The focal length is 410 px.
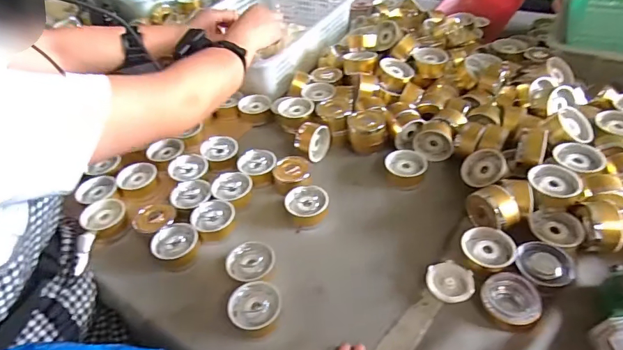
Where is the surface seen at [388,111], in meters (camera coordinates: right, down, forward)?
(0.146, -0.120, 0.786)

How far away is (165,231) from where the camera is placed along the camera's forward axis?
0.64 metres

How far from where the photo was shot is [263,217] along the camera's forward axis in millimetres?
690

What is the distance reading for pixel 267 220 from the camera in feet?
2.25

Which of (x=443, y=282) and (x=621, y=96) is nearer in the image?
(x=443, y=282)

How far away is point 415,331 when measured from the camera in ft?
1.72

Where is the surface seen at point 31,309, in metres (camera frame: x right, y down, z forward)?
(-0.380, 0.183, 0.555)

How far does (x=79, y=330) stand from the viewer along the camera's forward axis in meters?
0.59

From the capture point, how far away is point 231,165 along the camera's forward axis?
30.64 inches

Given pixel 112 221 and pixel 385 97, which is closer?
pixel 112 221

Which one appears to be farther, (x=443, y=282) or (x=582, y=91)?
(x=582, y=91)

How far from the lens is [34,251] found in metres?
0.55

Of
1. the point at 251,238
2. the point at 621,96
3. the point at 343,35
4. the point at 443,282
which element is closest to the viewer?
the point at 443,282

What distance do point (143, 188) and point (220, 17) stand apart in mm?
388

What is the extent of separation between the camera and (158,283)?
0.61 metres

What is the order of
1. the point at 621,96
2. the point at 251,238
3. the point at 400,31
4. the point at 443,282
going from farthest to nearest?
the point at 400,31 > the point at 621,96 > the point at 251,238 > the point at 443,282

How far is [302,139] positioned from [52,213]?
41.1 centimetres

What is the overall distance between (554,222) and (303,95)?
19.91 inches

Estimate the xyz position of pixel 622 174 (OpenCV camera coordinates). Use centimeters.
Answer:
(46.9, -0.1, 62.4)

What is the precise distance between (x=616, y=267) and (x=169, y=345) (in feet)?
1.96

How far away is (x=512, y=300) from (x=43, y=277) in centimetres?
64.1

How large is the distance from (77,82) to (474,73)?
69.7cm

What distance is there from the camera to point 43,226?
552 millimetres
